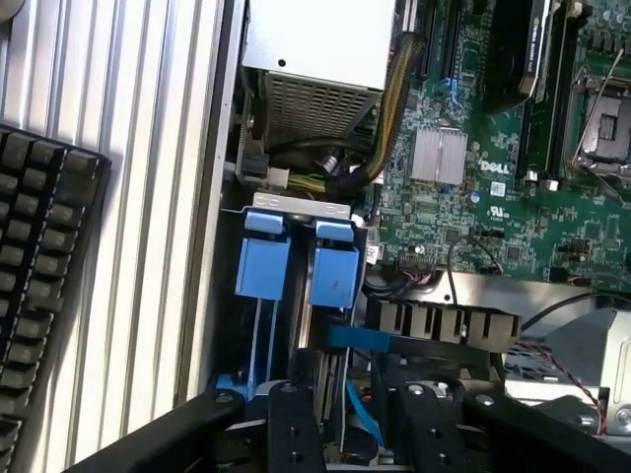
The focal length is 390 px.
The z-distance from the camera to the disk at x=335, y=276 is 18.1 cm.
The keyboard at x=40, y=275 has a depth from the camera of 28.5 cm.
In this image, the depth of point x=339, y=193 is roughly 25.3 cm.
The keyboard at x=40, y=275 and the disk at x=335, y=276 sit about 23.7 cm from each other.
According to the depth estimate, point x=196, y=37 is 32.4 cm from the camera.
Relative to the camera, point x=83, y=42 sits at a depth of 31.1 cm.
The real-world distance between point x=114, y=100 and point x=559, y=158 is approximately 38.0 cm.
